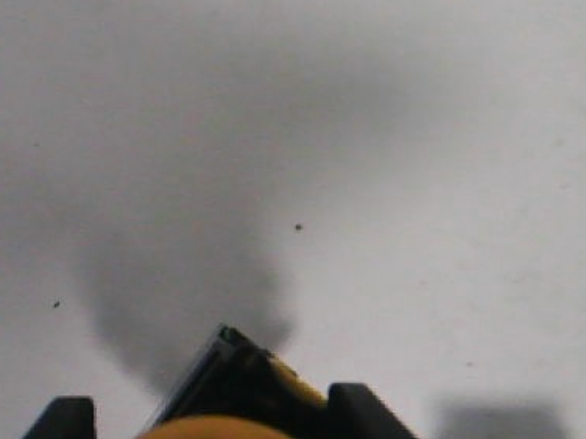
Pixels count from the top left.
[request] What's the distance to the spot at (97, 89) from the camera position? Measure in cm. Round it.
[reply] 17 cm
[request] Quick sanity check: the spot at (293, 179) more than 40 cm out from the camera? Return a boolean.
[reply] False
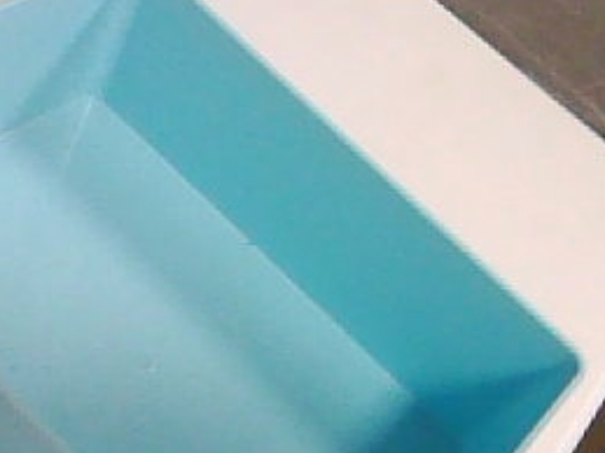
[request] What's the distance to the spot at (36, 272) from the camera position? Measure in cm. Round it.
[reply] 61 cm
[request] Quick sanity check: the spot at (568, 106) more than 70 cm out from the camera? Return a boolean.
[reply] True
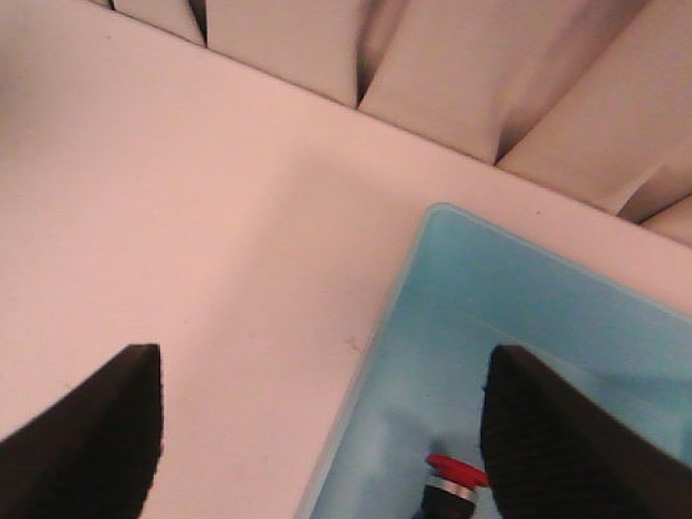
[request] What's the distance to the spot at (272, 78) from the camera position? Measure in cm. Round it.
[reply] 51 cm
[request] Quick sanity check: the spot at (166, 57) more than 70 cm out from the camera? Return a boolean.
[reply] False
